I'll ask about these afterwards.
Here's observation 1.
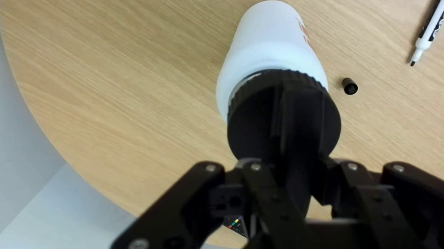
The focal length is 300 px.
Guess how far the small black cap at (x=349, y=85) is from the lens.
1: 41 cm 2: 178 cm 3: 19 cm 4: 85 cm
1
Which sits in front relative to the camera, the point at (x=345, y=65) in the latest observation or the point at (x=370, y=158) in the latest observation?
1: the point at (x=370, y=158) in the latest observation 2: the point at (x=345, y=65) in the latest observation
2
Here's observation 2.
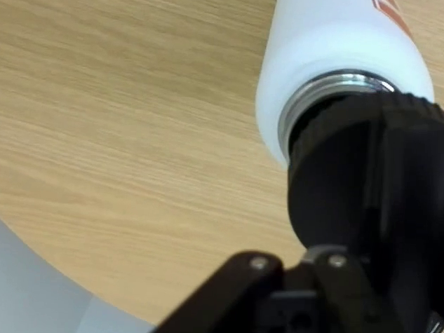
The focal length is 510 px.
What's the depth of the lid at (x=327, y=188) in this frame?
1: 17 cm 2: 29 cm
1
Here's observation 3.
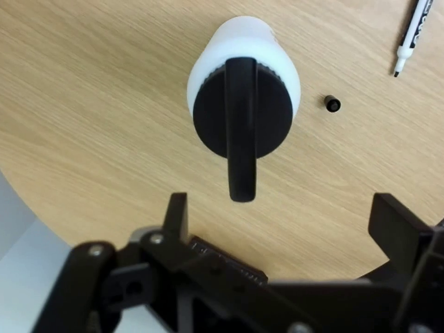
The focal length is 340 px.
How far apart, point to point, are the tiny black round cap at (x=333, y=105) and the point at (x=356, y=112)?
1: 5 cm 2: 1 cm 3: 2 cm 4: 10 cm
1
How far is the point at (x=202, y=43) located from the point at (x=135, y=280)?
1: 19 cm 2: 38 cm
2
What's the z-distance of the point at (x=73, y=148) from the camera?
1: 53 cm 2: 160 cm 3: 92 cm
1
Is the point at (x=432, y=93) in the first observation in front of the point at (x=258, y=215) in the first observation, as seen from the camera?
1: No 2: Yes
1
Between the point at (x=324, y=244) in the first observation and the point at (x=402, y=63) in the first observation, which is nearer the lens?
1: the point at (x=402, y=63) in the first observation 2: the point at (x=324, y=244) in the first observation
2
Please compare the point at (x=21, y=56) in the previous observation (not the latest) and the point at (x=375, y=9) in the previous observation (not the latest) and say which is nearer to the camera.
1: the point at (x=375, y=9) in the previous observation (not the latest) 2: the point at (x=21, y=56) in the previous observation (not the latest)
1
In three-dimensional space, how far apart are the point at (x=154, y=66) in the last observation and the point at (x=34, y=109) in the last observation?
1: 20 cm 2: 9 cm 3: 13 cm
1
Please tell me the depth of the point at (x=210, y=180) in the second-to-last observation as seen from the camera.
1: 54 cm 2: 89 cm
1
